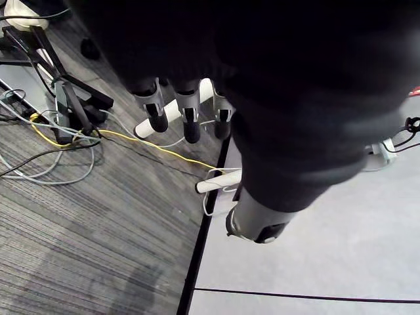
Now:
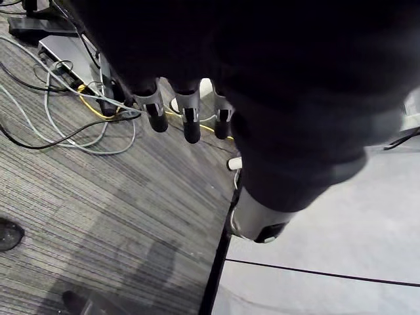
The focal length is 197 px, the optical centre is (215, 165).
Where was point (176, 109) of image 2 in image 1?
[141, 135]
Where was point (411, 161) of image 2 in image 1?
[356, 179]
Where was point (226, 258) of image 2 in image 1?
[195, 287]
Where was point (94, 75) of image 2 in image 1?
[49, 103]
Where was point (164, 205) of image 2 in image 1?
[125, 235]
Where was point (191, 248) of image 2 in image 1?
[156, 280]
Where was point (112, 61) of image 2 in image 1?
on the gripper
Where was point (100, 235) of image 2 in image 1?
[49, 274]
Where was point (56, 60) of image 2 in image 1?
[7, 89]
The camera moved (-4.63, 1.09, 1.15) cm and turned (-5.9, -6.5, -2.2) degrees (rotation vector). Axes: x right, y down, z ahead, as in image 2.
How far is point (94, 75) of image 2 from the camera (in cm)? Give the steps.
Same point in image 1: (49, 103)
Lens distortion: small
With the camera's turn undone = (49, 103) rotated by (5.9, 6.5, 2.2) degrees = (81, 80)
Parallax in x = 81 - 94 = -13 px
Pixels from centre = 81 - 215 = -134 px
Depth = (focal length * move right - pixels from centre * move ahead) / parallax = (197 * (-4.63) - (-134) * 1.15) / (-13) = (-912.11 - (-154.1)) / (-13) = -758.01 / (-13) = 58.3 cm
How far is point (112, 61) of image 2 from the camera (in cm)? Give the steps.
Same point in image 1: it moves with the camera, so can't triangulate
Depth ~ 6.9 cm
